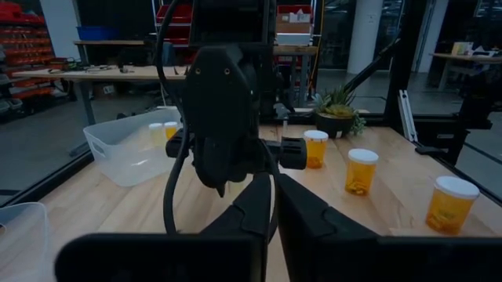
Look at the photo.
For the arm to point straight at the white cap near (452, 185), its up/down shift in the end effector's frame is 0.108 metres down.
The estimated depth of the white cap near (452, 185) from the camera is 0.327 metres.
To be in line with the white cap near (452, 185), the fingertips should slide 0.249 metres to the right.
